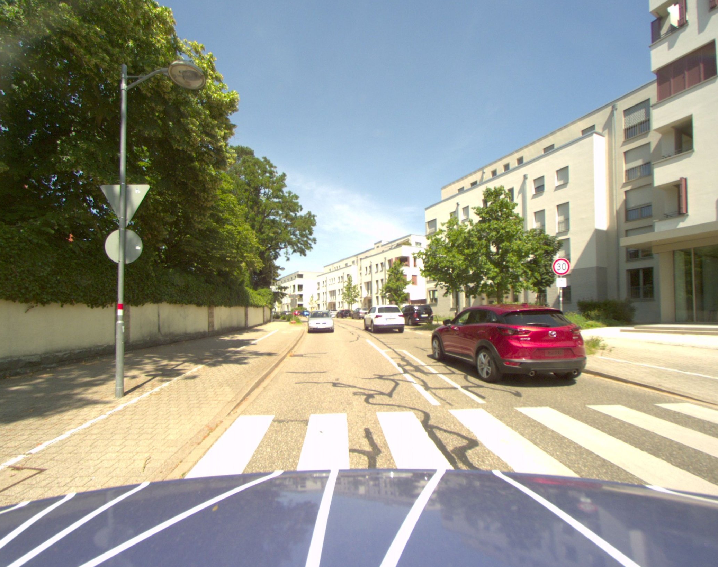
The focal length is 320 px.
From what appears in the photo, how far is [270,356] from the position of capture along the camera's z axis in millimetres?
9806

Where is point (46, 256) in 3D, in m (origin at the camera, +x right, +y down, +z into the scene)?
(-7.05, -0.61, 6.63)

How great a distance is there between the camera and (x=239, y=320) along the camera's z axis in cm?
1890

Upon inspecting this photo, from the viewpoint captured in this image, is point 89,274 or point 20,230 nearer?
point 20,230

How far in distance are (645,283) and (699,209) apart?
1678 cm

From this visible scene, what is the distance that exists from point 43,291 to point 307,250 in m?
27.9

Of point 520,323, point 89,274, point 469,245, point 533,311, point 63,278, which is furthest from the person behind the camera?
point 533,311

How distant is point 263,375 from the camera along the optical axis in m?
7.17

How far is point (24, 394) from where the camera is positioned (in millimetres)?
5294

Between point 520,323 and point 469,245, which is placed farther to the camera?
point 469,245

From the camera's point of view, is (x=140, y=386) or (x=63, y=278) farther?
(x=63, y=278)

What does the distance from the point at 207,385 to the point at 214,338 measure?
9573 mm

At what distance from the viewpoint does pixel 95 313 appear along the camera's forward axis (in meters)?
8.13

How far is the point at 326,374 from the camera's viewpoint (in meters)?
7.62

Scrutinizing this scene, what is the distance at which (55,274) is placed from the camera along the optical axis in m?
6.82

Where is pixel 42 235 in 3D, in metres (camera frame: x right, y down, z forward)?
(-6.69, -1.01, 6.24)

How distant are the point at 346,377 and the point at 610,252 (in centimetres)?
2642

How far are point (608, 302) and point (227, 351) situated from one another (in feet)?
72.2

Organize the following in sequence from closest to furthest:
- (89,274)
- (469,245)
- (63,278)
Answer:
(63,278) < (89,274) < (469,245)

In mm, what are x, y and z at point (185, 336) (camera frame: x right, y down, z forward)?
(-7248, 2178, 12371)

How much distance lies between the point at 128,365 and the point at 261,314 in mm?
17585

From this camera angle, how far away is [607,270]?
25.3m

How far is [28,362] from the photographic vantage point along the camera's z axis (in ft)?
20.7
